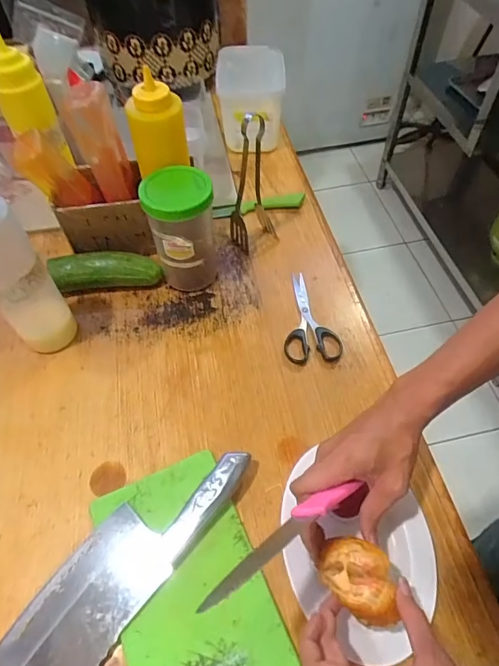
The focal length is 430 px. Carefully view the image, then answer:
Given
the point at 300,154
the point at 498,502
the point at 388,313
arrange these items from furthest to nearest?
the point at 300,154 → the point at 388,313 → the point at 498,502

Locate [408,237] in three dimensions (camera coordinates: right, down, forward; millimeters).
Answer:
(777, -465, 2090)

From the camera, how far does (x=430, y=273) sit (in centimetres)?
167.8

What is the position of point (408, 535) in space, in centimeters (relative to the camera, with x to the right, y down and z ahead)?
(15.7, 20.0, 42.4)

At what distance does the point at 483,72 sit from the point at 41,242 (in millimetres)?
1699

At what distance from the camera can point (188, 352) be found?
56.4 centimetres

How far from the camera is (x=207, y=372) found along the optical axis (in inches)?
21.48

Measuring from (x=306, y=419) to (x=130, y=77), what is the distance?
2.658 feet

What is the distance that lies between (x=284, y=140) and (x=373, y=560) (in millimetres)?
757

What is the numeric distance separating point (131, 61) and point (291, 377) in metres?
0.755

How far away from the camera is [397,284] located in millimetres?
1638

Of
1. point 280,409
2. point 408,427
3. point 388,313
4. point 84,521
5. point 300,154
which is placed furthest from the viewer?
point 300,154

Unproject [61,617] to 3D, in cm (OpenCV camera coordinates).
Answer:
(-17.0, 25.8, 38.9)

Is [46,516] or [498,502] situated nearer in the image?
[46,516]

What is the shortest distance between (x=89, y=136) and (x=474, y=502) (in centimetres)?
133.1

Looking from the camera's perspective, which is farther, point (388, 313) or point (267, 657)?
point (388, 313)

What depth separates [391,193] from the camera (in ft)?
6.711

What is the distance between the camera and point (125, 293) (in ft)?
2.057

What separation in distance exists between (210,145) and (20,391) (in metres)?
0.556

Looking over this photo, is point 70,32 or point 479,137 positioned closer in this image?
point 70,32

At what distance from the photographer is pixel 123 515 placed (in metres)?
0.435

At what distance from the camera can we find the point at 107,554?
1.372 ft

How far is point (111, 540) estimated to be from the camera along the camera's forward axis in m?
0.424
